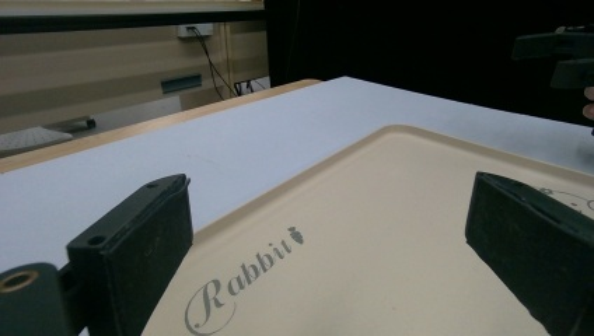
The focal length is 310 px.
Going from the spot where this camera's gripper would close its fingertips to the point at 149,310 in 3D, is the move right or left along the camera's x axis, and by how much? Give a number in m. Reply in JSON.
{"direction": "left", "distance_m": 0.044}

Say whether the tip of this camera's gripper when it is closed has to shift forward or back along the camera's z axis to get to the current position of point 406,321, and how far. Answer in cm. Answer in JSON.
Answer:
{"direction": "forward", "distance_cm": 6.0}

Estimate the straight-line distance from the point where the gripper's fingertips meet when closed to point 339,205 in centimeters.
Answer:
15.8

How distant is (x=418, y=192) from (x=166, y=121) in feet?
1.27

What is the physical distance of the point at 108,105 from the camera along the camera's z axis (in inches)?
48.82

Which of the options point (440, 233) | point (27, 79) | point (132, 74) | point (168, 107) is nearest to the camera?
point (440, 233)

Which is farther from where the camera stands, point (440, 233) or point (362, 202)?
point (362, 202)

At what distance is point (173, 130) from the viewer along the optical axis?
402 mm

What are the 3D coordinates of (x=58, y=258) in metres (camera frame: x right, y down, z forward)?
(-0.167, 0.063, 0.210)

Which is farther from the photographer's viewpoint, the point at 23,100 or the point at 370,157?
the point at 23,100

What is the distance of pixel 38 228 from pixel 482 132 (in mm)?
504

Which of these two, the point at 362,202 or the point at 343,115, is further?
the point at 343,115

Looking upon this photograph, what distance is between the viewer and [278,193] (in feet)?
0.89

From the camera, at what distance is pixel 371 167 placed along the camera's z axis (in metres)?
0.33

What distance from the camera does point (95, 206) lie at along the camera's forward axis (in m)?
0.26

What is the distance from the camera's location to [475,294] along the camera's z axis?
190 millimetres

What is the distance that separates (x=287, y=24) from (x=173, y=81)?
0.58 m

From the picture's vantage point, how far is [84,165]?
1.044 ft

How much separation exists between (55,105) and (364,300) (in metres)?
1.35

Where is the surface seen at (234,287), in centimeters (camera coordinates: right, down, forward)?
(-3.9, 7.5, 19.0)

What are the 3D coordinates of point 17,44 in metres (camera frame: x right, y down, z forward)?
(-0.904, -0.402, 0.978)

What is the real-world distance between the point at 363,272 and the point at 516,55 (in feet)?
1.07

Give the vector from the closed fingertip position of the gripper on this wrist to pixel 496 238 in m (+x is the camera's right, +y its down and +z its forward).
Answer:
(0.045, 0.012, -0.030)

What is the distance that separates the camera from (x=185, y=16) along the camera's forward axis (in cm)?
103.4

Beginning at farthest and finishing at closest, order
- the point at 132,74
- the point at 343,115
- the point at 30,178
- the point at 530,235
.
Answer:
the point at 132,74
the point at 343,115
the point at 30,178
the point at 530,235

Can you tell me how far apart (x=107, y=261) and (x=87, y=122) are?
206.2cm

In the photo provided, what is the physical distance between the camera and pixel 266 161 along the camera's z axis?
1.107 ft
